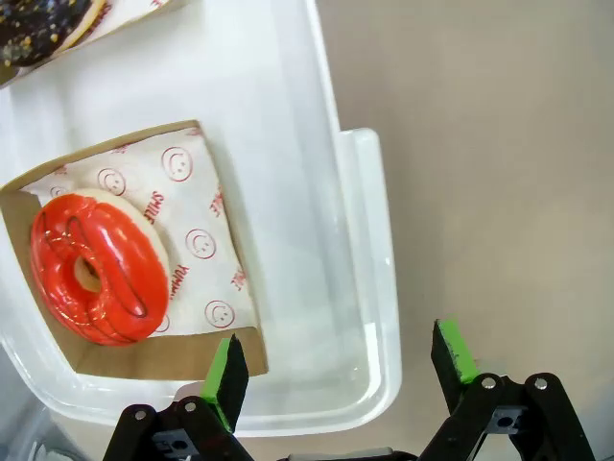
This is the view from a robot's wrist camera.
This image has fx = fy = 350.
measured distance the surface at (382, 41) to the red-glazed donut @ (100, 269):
0.181 m
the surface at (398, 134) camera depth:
0.168 m
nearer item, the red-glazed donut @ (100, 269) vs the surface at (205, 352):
the red-glazed donut @ (100, 269)
